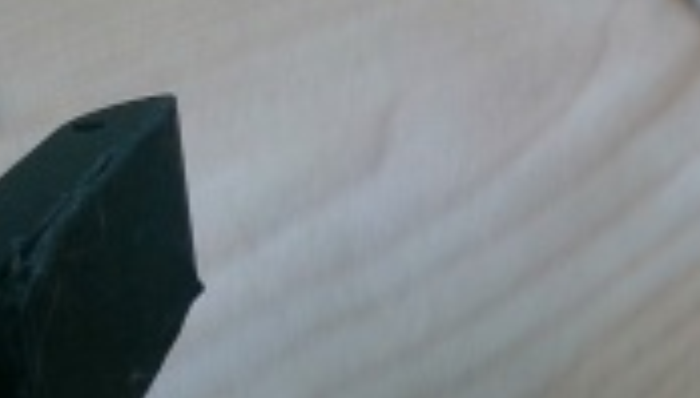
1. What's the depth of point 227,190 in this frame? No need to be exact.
171 mm
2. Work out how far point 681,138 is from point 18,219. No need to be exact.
135 mm
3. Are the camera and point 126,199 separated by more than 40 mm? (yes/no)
yes
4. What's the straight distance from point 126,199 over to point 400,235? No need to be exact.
87 mm
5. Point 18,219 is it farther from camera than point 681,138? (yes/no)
no
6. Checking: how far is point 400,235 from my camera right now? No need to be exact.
164 mm
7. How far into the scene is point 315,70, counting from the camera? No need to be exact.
183 mm
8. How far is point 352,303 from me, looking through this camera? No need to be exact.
159 mm
